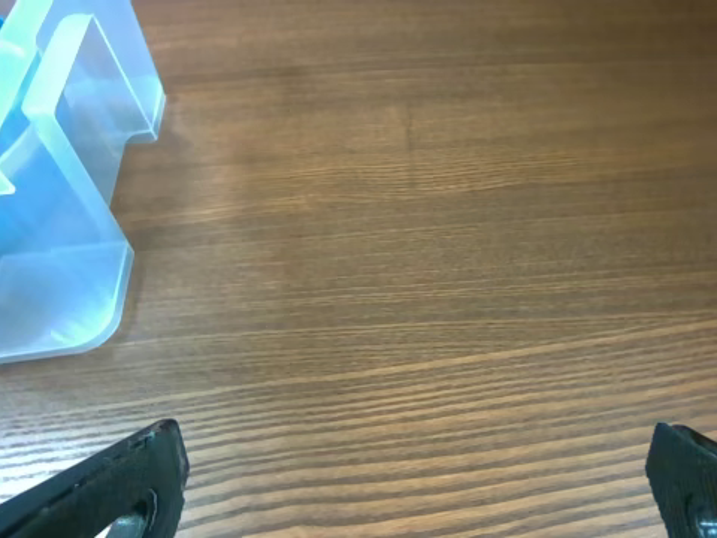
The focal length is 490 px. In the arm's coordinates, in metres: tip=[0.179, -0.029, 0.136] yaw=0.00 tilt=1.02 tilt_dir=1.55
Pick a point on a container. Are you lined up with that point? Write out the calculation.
Container: at (60, 94)
Spot straight below the gripper: (415, 527)
Offset right in the picture ≈ -0.180 m
Offset up in the picture ≈ 0.175 m
Picture right, in the arm's axes = (cos(yaw), sin(yaw)) = (cos(0.00), sin(0.00)) = (1.000, 0.000)
Picture up, in the arm's axes = (-sin(yaw), cos(yaw)) = (0.000, 1.000)
Move = offset right · picture right + offset up · picture up = -0.180 · (1.000, 0.000) + 0.175 · (0.000, 1.000) = (-0.180, 0.175) m
Goal = tip + move = (0.179, -0.029) + (-0.180, 0.175) = (-0.001, 0.146) m
Length of the move = √((-0.180)² + 0.175²) = 0.251 m
Lined up (within 0.02 m)? 0.251 ≥ 0.02, so no
